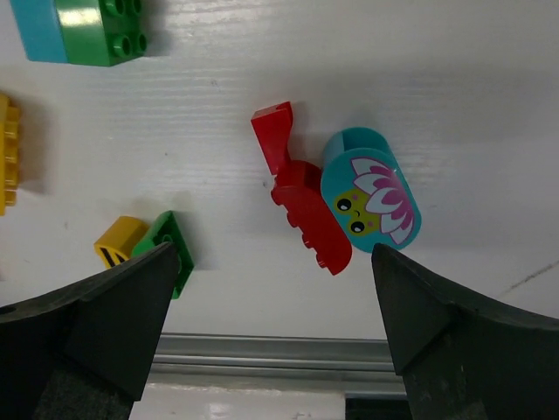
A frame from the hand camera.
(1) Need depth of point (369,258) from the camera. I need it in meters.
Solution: About 0.226 meters
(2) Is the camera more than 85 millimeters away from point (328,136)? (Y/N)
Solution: Y
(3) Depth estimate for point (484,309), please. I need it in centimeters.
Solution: About 7.8 centimeters
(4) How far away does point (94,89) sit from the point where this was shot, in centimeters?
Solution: About 18.4 centimeters
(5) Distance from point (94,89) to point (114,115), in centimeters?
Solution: About 1.6 centimeters
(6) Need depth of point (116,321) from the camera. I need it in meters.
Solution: About 0.098 meters
